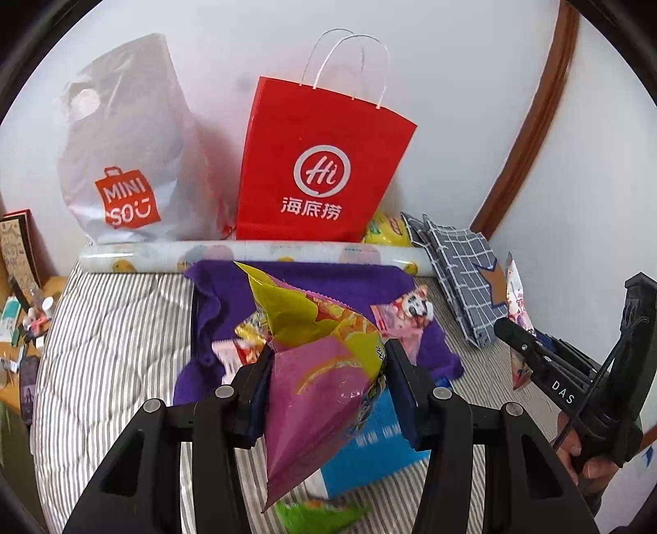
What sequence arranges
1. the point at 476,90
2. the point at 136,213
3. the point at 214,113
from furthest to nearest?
the point at 476,90 → the point at 214,113 → the point at 136,213

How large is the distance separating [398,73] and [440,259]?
0.381m

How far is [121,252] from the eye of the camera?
257 mm

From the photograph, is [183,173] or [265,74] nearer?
[183,173]

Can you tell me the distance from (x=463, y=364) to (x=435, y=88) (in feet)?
1.775

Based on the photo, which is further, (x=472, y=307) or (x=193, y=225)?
(x=472, y=307)

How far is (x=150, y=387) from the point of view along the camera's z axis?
0.201 metres

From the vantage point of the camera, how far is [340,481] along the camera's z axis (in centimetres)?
15.7

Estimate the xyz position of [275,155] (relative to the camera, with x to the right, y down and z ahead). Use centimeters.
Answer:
(-7.9, -17.0, 30.7)

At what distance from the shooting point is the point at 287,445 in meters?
0.066

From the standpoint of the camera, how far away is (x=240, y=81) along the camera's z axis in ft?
0.971

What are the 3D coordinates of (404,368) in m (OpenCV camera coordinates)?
(0.027, 0.033, 0.089)

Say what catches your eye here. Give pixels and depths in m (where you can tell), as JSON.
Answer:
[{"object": "rolled printed sheet", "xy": [246, 255], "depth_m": 0.335}, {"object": "blue box", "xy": [369, 452], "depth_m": 0.181}, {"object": "red paper bag", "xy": [320, 164], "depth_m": 0.334}, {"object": "striped mattress", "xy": [115, 349]}, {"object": "white Miniso plastic bag", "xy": [127, 164]}]

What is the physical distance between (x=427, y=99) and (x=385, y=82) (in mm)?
105

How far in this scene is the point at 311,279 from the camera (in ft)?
1.255

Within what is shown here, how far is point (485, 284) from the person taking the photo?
521mm

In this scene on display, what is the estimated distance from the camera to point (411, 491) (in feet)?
0.658
